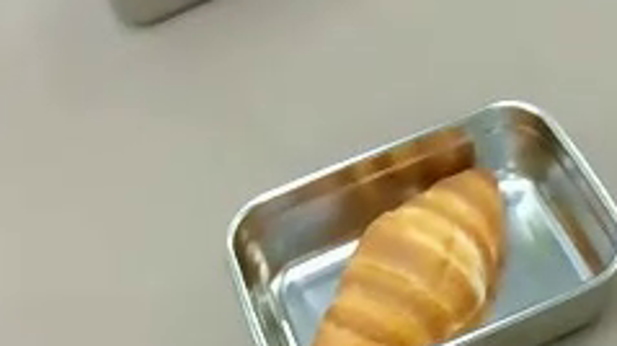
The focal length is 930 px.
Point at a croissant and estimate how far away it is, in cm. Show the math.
Position in the image: (422, 269)
Edges: (323, 320), (503, 230)
Apparent size = √((503 - 323)² + (320 - 230)²) = 201 px
Physical size ≈ 10.6 cm
Depth = focal length × physical size / apparent size = 930 × 10.6 / 201 = 49.0 cm
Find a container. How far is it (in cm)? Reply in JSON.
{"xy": [290, 244], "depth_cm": 51.0}
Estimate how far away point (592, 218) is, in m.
0.477
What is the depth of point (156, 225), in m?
0.563
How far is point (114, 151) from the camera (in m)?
0.607
